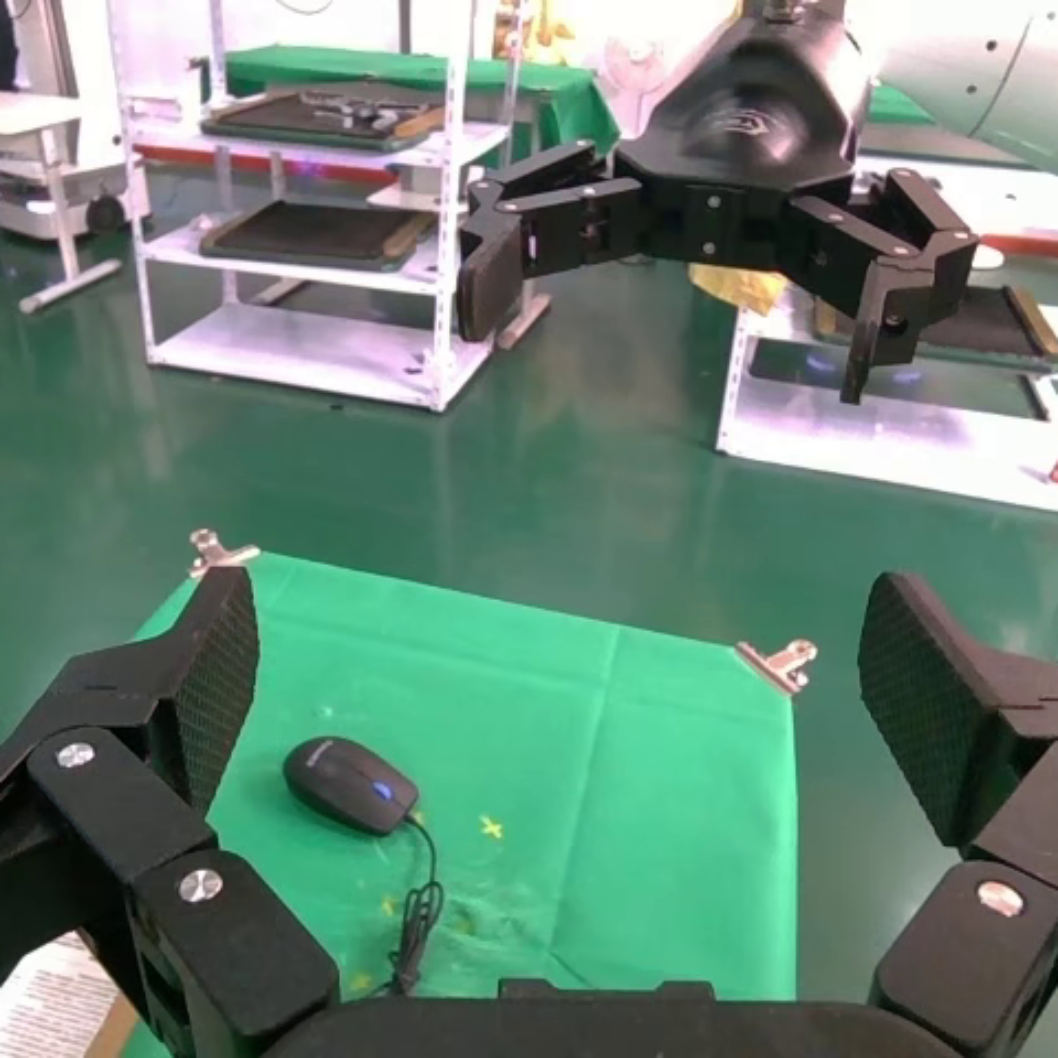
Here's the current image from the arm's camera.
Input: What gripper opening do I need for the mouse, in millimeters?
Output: ~55 mm
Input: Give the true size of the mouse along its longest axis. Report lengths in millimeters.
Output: ~96 mm
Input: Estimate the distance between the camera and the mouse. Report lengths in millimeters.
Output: ~685 mm
